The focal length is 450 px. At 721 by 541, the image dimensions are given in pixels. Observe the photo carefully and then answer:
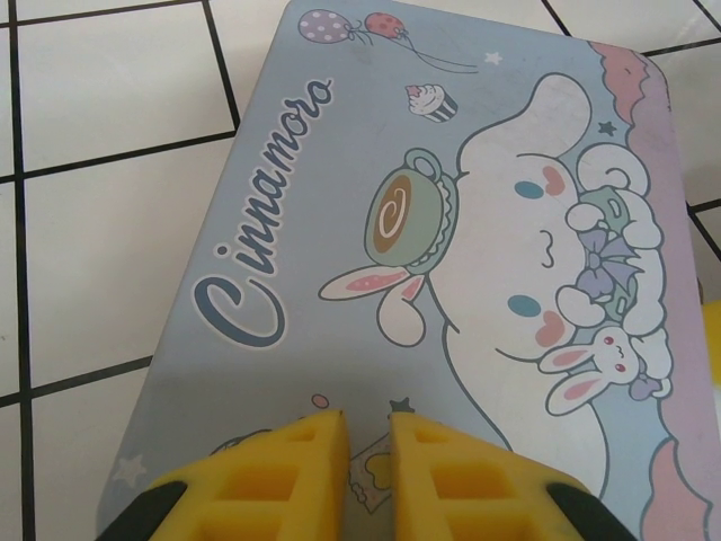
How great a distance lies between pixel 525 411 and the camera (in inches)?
3.82

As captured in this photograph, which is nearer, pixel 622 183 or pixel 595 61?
pixel 622 183

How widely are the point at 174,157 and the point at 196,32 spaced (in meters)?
0.079

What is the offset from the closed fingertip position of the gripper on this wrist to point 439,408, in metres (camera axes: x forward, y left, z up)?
(0.002, -0.016, 0.005)

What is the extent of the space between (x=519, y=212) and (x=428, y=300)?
0.120 ft

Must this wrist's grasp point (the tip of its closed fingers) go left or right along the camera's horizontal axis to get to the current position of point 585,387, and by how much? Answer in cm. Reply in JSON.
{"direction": "right", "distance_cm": 5.0}

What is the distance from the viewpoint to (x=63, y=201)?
0.615 feet

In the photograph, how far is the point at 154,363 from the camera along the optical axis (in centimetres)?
9.6

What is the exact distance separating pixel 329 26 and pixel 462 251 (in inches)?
3.45

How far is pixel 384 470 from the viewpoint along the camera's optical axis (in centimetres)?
8.9

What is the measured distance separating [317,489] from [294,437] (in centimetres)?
1.8

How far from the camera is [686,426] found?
0.097m

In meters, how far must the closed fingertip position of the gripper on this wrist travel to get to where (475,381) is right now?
0.027

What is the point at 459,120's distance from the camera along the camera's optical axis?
5.10 inches

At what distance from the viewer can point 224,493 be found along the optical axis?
6.6 cm

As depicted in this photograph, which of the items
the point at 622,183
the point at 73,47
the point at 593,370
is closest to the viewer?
the point at 593,370

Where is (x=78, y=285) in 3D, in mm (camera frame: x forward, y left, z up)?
(174, 110, -5)

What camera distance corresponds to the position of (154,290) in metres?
0.175

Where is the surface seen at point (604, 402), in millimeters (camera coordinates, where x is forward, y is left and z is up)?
(99, -55, -29)

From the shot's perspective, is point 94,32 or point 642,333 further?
point 94,32

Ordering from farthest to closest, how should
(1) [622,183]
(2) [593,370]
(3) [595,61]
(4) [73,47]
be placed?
1. (4) [73,47]
2. (3) [595,61]
3. (1) [622,183]
4. (2) [593,370]

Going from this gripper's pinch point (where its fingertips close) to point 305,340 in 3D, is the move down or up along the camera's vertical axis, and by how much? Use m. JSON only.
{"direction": "up", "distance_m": 0.019}

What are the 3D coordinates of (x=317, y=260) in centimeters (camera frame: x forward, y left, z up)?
(10.8, 1.0, 0.3)

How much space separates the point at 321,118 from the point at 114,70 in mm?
152

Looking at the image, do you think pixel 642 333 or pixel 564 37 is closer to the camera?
pixel 642 333

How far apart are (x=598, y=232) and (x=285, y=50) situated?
0.348ft

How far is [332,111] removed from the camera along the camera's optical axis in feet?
0.417
